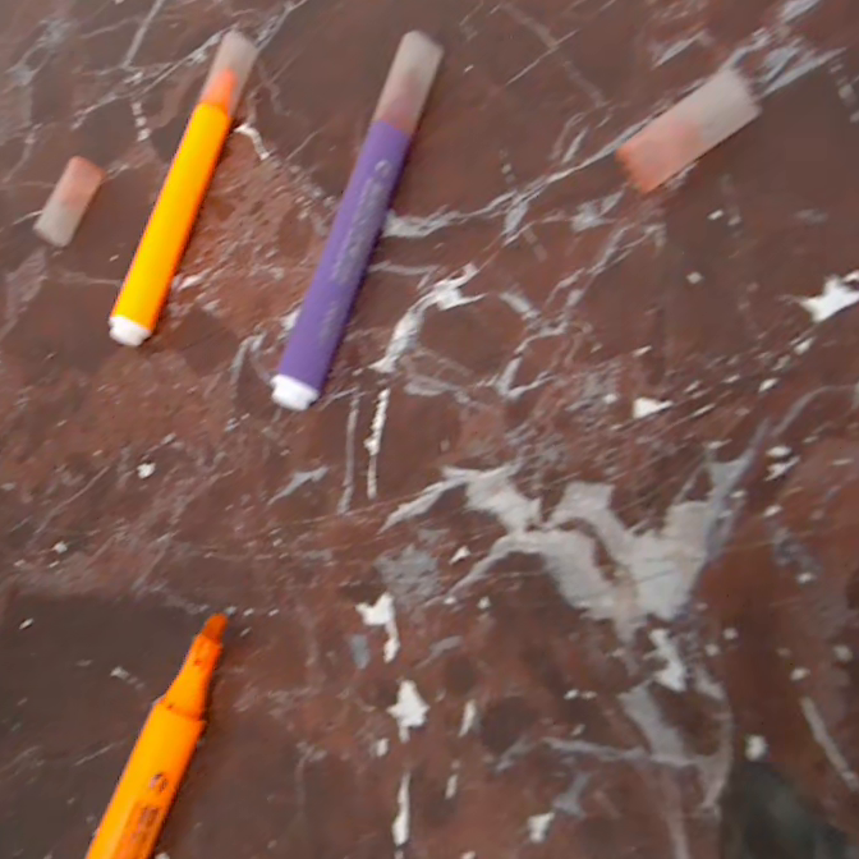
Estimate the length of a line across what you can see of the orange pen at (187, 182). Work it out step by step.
True size ≈ 13.6 cm
Opposite edges: (123, 344), (246, 37)
Size in pixels = √((246 − 123)² + (344 − 37)²) = 331 px
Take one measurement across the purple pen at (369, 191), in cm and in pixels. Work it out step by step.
True size ≈ 13.5 cm
Opposite edges: (289, 408), (427, 38)
Size in pixels = √((427 − 289)² + (408 − 38)²) = 395 px
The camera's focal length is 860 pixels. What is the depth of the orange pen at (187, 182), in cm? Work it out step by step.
Distance = focal length × true size / size in pixels = 860 × 13.6 / 331 = 35.3 cm
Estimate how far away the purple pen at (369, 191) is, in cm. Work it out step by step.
Distance = focal length × true size / size in pixels = 860 × 13.5 / 395 = 29.4 cm
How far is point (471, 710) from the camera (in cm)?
21.3
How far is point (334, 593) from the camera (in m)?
0.247
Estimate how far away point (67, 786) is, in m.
0.265
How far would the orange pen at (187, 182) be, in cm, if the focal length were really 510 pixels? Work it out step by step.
Distance = focal length × true size / size in pixels = 510 × 13.6 / 331 = 21.0 cm
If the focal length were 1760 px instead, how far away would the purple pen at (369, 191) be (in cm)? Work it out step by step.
Distance = focal length × true size / size in pixels = 1760 × 13.5 / 395 = 60.2 cm
